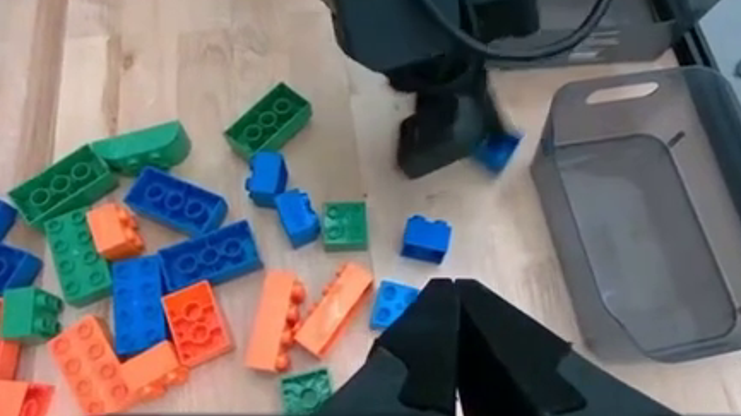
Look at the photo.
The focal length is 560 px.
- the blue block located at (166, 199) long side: 7.0 centimeters
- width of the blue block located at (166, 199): 3.5 centimeters
